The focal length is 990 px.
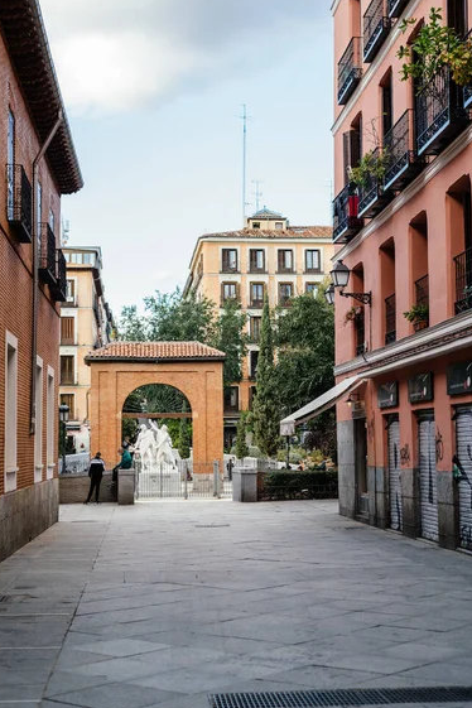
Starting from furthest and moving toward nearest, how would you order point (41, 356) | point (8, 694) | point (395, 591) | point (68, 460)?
point (68, 460)
point (41, 356)
point (395, 591)
point (8, 694)

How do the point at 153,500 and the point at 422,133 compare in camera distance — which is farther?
the point at 153,500

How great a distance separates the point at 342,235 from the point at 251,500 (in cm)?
1026

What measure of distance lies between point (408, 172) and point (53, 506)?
35.8 ft

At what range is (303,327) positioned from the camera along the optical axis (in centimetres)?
4172

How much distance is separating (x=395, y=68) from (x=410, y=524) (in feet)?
28.0

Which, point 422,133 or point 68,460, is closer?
point 422,133

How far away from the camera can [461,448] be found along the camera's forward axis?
49.9ft

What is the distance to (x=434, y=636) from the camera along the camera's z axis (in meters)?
8.25

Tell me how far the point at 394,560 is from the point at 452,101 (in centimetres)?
672

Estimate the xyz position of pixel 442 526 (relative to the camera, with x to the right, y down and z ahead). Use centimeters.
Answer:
(329, 276, 1579)

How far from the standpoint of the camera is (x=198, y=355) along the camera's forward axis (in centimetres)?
3656

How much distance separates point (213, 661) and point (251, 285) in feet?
234

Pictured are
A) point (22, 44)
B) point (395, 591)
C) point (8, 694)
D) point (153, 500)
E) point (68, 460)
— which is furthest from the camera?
point (68, 460)

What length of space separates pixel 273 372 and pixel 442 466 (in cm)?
3422

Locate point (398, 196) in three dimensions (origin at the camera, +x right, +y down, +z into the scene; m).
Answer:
(3.00, -2.92, 18.25)

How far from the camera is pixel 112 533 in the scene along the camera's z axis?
19341 millimetres

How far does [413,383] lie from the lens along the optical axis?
17.4 meters

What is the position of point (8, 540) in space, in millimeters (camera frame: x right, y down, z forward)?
(-3478, 2852, 15105)

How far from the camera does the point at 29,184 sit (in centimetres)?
1670

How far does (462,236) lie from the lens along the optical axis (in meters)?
15.7

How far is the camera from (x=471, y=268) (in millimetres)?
15138

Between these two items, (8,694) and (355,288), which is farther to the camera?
(355,288)
